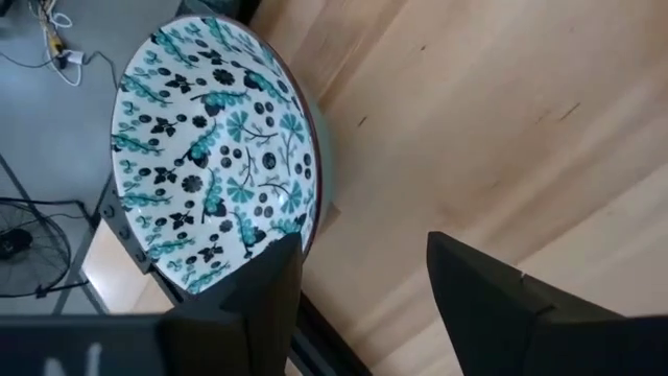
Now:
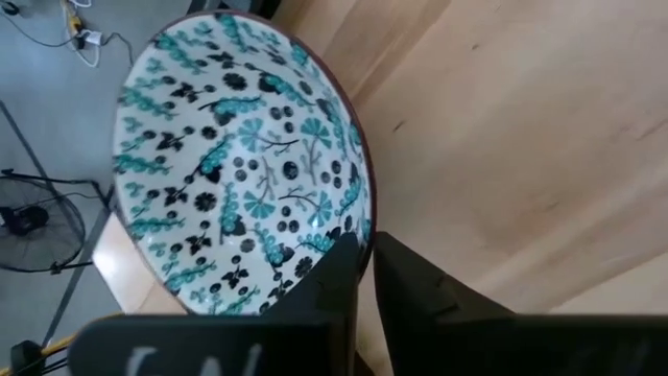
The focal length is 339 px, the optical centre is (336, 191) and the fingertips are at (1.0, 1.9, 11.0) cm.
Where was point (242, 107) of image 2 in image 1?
[230, 100]
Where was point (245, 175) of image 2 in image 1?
[230, 163]
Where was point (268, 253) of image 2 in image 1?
[243, 234]
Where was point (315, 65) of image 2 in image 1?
[281, 67]
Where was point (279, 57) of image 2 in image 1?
[257, 57]
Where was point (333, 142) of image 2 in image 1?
[305, 137]
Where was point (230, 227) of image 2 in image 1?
[212, 208]
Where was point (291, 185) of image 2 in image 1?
[269, 174]
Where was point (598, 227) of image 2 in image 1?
[533, 199]
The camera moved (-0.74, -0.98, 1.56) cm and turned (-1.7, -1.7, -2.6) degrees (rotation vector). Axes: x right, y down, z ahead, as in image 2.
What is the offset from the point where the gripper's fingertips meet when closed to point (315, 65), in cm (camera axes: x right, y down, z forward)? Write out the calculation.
In image 1: (281, 67)
Lens distortion: small
Without the rotation = (281, 67) rotated by (1.7, 1.7, 2.6) degrees = (297, 54)
Disparity in x = 297 - 315 = -18 px
Pixels from centre = 297 - 336 = -39 px
Depth = (focal length * move right - pixels from centre * move ahead) / disparity = (339 * (-0.74) - (-39) * 1.56) / (-18) = (-250.86 - (-60.84)) / (-18) = -190.02 / (-18) = 10.6 cm
Right of the camera = (x - centre x) * depth / focal length = (315 - 336) * 10.6 / 339 = -0.7 cm
Down from the camera = (y - centre y) * depth / focal length = (65 - 191) * 10.6 / 339 = -3.9 cm
Offset = (right, down, depth) - fingertips = (-0.7, -3.9, 10.6) - (1.0, 1.9, 11.0) = (-1.7, -5.8, -0.4) cm
Between the fingers? no
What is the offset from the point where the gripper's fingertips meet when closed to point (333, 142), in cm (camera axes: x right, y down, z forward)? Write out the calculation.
In image 1: (305, 137)
Lens distortion: small
Without the rotation = (305, 137) rotated by (1.7, 1.7, 2.6) degrees = (318, 126)
Disparity in y = 126 - 142 = -16 px
Pixels from centre = 126 - 191 = -65 px
Depth = (focal length * move down - pixels from centre * move ahead) / disparity = (339 * (-0.98) - (-65) * 1.56) / (-16) = (-332.22 - (-101.4)) / (-16) = -230.82 / (-16) = 14.4 cm
Right of the camera = (x - centre x) * depth / focal length = (333 - 336) * 14.4 / 339 = -0.1 cm
Down from the camera = (y - centre y) * depth / focal length = (142 - 191) * 14.4 / 339 = -2.1 cm
Offset = (right, down, depth) - fingertips = (-0.1, -2.1, 14.4) - (1.0, 1.9, 11.0) = (-1.1, -4.0, 3.4) cm
Between the fingers? no
